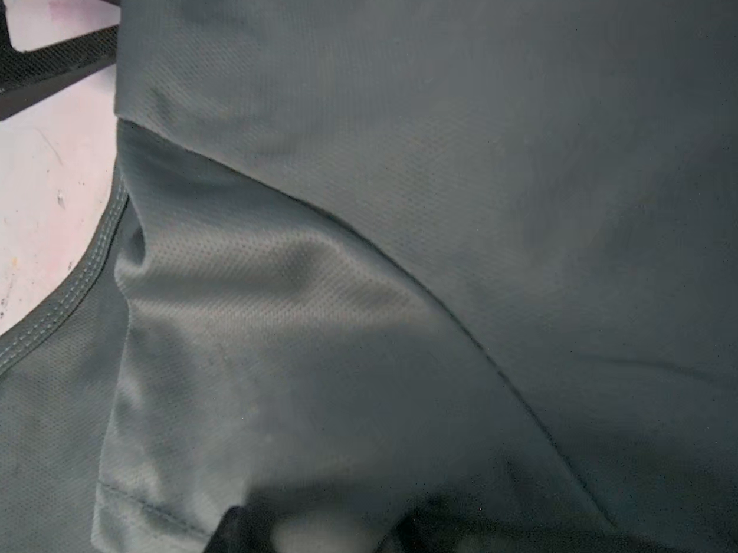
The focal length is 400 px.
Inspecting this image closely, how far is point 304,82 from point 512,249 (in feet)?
0.20

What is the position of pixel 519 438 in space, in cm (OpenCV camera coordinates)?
(3.0, 3.1, 8.6)

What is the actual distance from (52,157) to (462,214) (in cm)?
20.9

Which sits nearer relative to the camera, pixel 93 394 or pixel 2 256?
pixel 93 394

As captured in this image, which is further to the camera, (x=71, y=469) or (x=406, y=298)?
(x=71, y=469)

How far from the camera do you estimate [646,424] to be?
0.08m

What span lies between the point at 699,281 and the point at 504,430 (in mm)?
43

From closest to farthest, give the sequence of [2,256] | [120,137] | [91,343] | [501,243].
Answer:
[501,243] < [120,137] < [91,343] < [2,256]

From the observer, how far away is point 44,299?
0.508 ft

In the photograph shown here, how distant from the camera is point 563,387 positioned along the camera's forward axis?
8.6cm

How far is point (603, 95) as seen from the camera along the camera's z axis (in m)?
0.09

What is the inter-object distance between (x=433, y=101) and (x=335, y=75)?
25 mm

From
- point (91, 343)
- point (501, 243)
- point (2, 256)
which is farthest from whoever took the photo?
point (2, 256)

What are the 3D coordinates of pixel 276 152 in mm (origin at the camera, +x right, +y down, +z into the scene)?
(-24, -30, 102)

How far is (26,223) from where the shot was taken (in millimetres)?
184

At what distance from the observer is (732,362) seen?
0.08 m

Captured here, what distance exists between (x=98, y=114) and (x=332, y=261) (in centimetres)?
16.0

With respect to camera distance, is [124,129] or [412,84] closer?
[412,84]

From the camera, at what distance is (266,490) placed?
9.0cm

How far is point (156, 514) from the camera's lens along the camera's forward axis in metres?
0.10

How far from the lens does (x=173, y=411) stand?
101 millimetres

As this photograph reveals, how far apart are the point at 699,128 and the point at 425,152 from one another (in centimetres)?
4.8

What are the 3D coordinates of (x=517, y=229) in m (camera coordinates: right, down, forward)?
(0.029, -0.009, 0.088)
